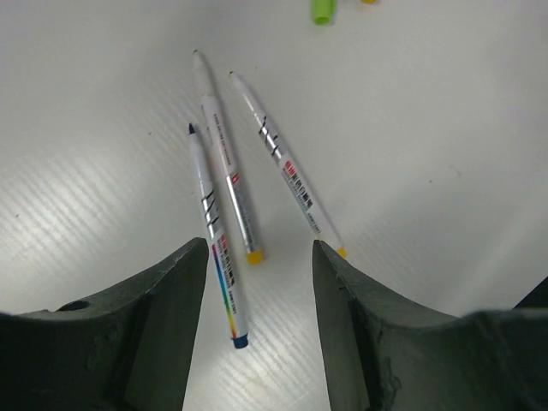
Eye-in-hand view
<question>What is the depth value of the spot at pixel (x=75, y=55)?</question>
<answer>approx. 19.2 centimetres</answer>
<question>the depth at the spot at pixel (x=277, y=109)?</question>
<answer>approx. 20.4 centimetres</answer>
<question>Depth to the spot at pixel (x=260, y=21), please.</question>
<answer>approx. 20.2 centimetres</answer>
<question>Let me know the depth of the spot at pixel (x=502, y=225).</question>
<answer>approx. 21.9 centimetres</answer>
